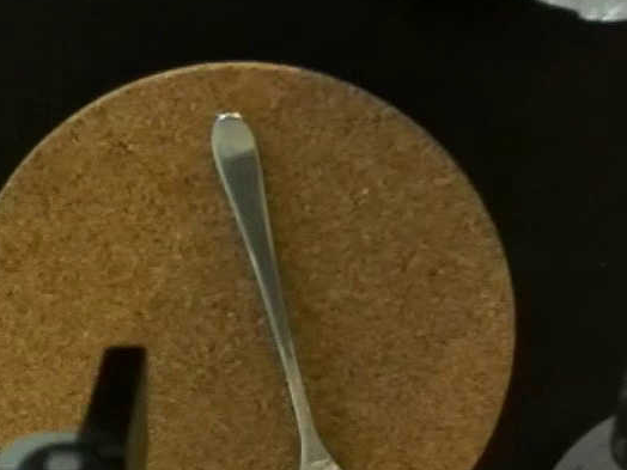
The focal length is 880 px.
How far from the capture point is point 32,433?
280 millimetres

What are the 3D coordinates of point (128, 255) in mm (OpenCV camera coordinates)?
(-59, 6, 274)

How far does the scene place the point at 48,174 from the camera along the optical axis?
0.27 meters

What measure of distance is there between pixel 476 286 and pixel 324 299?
4.9 centimetres

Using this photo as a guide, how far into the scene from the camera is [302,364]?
0.29 metres

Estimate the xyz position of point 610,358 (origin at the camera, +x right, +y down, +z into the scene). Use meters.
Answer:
(0.100, 0.043, 0.312)

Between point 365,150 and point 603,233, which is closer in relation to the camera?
point 365,150

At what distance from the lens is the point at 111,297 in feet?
0.91

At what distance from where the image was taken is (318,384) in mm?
291

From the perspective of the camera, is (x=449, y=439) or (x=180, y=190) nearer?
(x=180, y=190)

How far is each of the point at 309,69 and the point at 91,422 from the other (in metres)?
0.18

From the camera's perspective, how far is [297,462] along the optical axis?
0.29 metres

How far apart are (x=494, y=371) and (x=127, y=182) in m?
0.14

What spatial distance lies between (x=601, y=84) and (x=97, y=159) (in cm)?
16.1

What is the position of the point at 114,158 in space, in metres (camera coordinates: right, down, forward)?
(-0.062, -0.024, 0.269)

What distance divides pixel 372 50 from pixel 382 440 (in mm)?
128

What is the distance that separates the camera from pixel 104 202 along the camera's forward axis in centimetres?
27.1

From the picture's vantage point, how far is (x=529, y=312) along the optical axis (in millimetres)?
305

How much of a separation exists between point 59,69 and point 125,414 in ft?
0.56

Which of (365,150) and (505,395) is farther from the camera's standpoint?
(505,395)

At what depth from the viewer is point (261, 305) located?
0.28m
